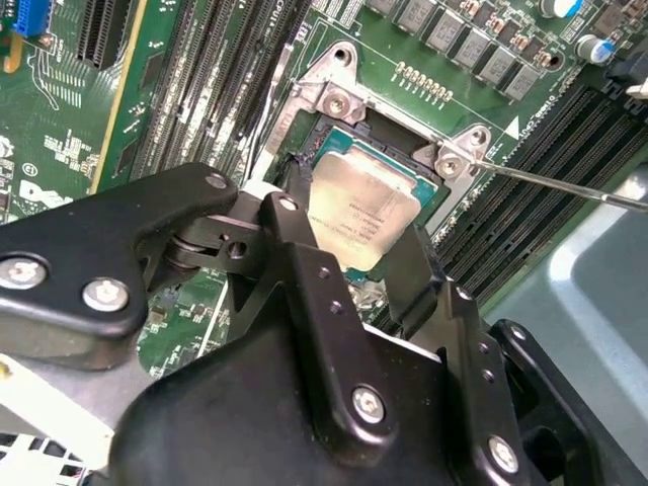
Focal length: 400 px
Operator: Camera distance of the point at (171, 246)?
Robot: It's 102 millimeters away.
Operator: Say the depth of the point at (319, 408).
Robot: Approximately 64 millimeters.
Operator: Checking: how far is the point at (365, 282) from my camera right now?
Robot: I'd estimate 175 millimeters.
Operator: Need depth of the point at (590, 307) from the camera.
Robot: Looks like 153 millimeters.
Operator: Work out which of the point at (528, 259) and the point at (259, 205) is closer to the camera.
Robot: Looks like the point at (259, 205).
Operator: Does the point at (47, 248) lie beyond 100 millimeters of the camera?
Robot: no
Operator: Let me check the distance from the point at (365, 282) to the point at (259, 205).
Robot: My estimate is 74 millimeters.
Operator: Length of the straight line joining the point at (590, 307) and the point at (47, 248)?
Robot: Straight line: 175 millimeters.
